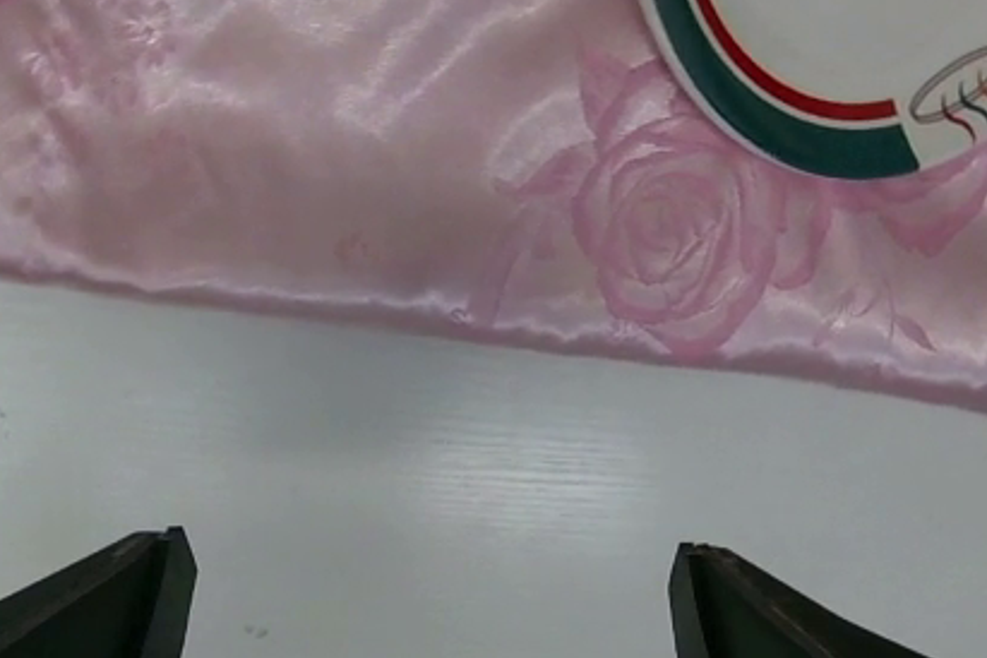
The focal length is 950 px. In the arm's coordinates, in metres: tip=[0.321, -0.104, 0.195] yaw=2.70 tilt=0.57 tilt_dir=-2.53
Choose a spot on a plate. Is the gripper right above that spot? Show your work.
Plate: at (860, 20)
Going straight down, the gripper lands at: (285, 310)
Offset right in the picture ≈ 0.200 m
Offset up in the picture ≈ 0.089 m
Picture right, in the arm's axes = (cos(yaw), sin(yaw)) = (cos(2.70), sin(2.70)) = (-0.904, 0.427)
Picture up, in the arm's axes = (-sin(yaw), cos(yaw)) = (-0.427, -0.904)
Move = offset right · picture right + offset up · picture up = 0.200 · (-0.904, 0.427) + 0.089 · (-0.427, -0.904) = (-0.219, 0.005) m
Goal = tip + move = (0.321, -0.104) + (-0.219, 0.005) = (0.102, -0.099) m
Distance to move = √((-0.219)² + 0.005²) = 0.219 m
Lined up (within 0.02 m)? 0.219 ≥ 0.02, so no
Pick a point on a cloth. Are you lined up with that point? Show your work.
Cloth: at (375, 97)
Going straight down, the gripper lands at: (285, 310)
Offset right in the picture ≈ 0.031 m
Offset up in the picture ≈ 0.065 m
Picture right, in the arm's axes = (cos(yaw), sin(yaw)) = (cos(2.70), sin(2.70)) = (-0.904, 0.427)
Picture up, in the arm's axes = (-sin(yaw), cos(yaw)) = (-0.427, -0.904)
Move = offset right · picture right + offset up · picture up = 0.031 · (-0.904, 0.427) + 0.065 · (-0.427, -0.904) = (-0.056, -0.046) m
Goal = tip + move = (0.321, -0.104) + (-0.056, -0.046) = (0.265, -0.150) m
Distance to move = √((-0.056)² + (-0.046)²) = 0.072 m
Lined up (within 0.02 m)? 0.072 ≥ 0.02, so no
